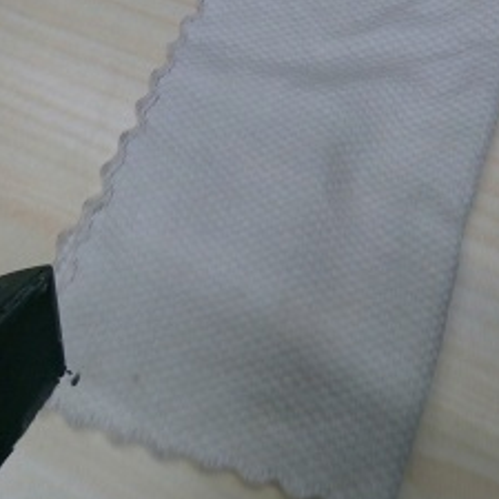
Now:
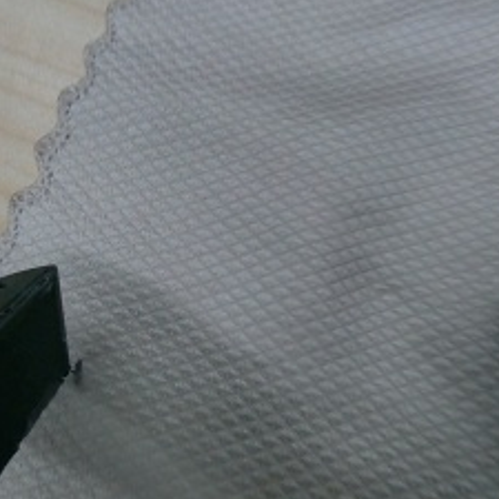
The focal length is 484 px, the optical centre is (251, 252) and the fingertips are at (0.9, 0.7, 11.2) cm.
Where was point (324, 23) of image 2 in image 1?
[323, 31]
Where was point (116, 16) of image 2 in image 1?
[187, 26]
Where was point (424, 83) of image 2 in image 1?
[388, 68]
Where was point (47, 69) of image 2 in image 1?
[143, 59]
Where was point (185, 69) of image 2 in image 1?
[232, 58]
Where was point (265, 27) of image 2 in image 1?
[284, 34]
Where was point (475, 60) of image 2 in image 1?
[422, 54]
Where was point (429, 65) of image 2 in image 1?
[391, 57]
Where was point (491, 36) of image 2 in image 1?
[432, 39]
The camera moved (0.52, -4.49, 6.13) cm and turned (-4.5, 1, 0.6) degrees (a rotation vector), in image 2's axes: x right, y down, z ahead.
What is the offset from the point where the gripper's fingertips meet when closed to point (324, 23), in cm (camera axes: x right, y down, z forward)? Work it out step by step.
In image 1: (323, 31)
Lens distortion: small
Corrected for the turn = (323, 31) rotated by (4.5, -1, -0.6) degrees = (315, -17)
Parallax in y = -17 − 23 = -40 px
Pixels from centre = -17 − 252 = -269 px
Depth = (focal length × move down − pixels from centre × move ahead) / parallax = (484 × (-4.49) − (-269) × 6.13) / (-40) = (-2173.16 − (-1648.97)) / (-40) = -524.19 / (-40) = 13.1 cm
Right of the camera = (x − centre x) × depth / focal length = (324 − 251) × 13.1 / 484 = 2.0 cm
Down from the camera = (y − centre y) × depth / focal length = (23 − 252) × 13.1 / 484 = -6.2 cm
Offset = (right, down, depth) − fingertips = (2.0, -6.2, 13.1) − (0.9, 0.7, 11.2) = (1.1, -6.9, 1.9) cm
Is that point where the fingertips would close? no
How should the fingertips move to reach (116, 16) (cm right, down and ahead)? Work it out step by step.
In image 1: (187, 26)
Lens distortion: small
Corrected for the turn = (187, 26) rotated by (4.5, -1, -0.6) degrees = (173, -22)
Parallax in x = 173 − 116 = 57 px
Pixels from centre = 173 − 251 = -78 px
Depth = (focal length × move right − pixels from centre × move ahead) / parallax = (484 × 0.52 − (-78) × 6.13) / 57 = (251.68 − (-478.14)) / 57 = 729.82 / 57 = 12.8 cm
Right of the camera = (x − centre x) × depth / focal length = (116 − 251) × 12.8 / 484 = -3.6 cm
Down from the camera = (y − centre y) × depth / focal length = (16 − 252) × 12.8 / 484 = -6.2 cm
Offset = (right, down, depth) − fingertips = (-3.6, -6.2, 12.8) − (0.9, 0.7, 11.2) = (-4.5, -6.9, 1.6) cm
Is that point where the fingertips would close? no
